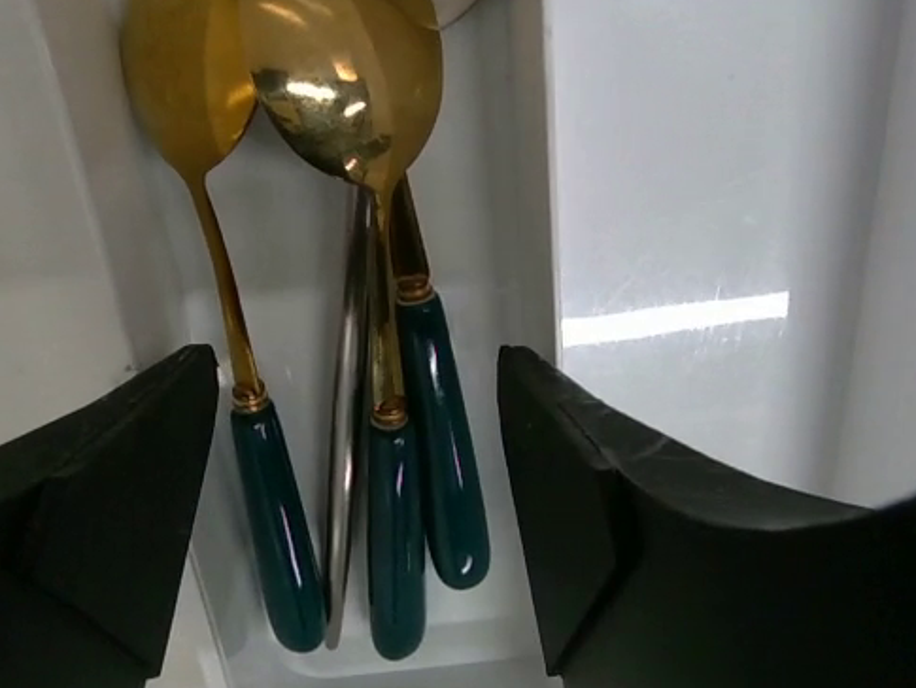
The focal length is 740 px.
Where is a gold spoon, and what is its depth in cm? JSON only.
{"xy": [182, 53], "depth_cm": 12.8}
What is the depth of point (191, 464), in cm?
13.4
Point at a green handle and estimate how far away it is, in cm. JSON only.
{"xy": [291, 590], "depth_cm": 18.3}
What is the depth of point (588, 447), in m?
0.09
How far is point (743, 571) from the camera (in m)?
0.05
